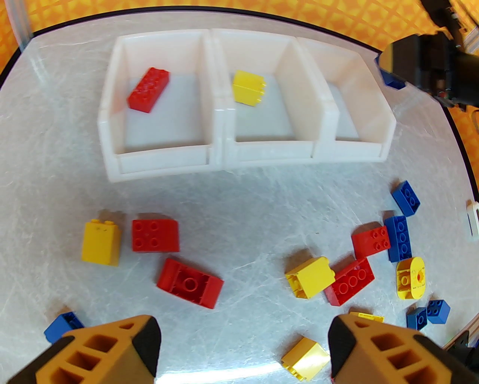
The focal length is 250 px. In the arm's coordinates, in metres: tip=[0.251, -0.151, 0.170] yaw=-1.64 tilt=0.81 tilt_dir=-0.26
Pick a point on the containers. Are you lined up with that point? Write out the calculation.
Containers: pixel (261, 156)
Where the gripper would land if lowered vertically: (196, 296)
Error right in the picture: about 0.063 m
Error up in the picture: about 0.142 m
Picture right, in the arm's axes = (cos(yaw), sin(yaw)) = (cos(-1.64), sin(-1.64)) = (-0.069, -0.998)
Picture up, in the arm's axes = (-sin(yaw), cos(yaw)) = (0.998, -0.069)
Move = error right * picture right + error up * picture up = 0.063 * (-0.069, -0.998) + 0.142 * (0.998, -0.069) = (0.137, -0.073) m
Target = tip + move = (0.251, -0.151) + (0.137, -0.073) = (0.388, -0.224) m
Distance to move = sqrt(0.137^2 + (-0.073)^2) = 0.155 m
Lined up (within 0.02 m)? 0.155 >= 0.02, so no
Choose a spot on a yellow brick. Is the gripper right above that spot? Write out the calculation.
Yellow brick: pixel (248, 89)
Where the gripper would land if lowered vertically: (196, 296)
Error right in the picture: about 0.053 m
Error up in the picture: about 0.241 m
Picture right, in the arm's axes = (cos(yaw), sin(yaw)) = (cos(-1.64), sin(-1.64)) = (-0.069, -0.998)
Picture up, in the arm's axes = (-sin(yaw), cos(yaw)) = (0.998, -0.069)
Move = error right * picture right + error up * picture up = 0.053 * (-0.069, -0.998) + 0.241 * (0.998, -0.069) = (0.237, -0.070) m
Target = tip + move = (0.251, -0.151) + (0.237, -0.070) = (0.488, -0.221) m
Distance to move = sqrt(0.237^2 + (-0.070)^2) = 0.247 m
Lined up (within 0.02 m)? 0.247 >= 0.02, so no
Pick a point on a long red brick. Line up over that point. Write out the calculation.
Long red brick: pixel (148, 89)
Where the gripper would land if lowered vertically: (196, 296)
Error right in the picture: about -0.073 m
Error up in the picture: about 0.235 m
Picture right, in the arm's axes = (cos(yaw), sin(yaw)) = (cos(-1.64), sin(-1.64)) = (-0.069, -0.998)
Picture up, in the arm's axes = (-sin(yaw), cos(yaw)) = (0.998, -0.069)
Move = error right * picture right + error up * picture up = -0.073 * (-0.069, -0.998) + 0.235 * (0.998, -0.069) = (0.240, 0.057) m
Target = tip + move = (0.251, -0.151) + (0.240, 0.057) = (0.491, -0.094) m
Distance to move = sqrt(0.240^2 + 0.057^2) = 0.247 m
Lined up before moving (within 0.02 m)? 0.247 >= 0.02, so no
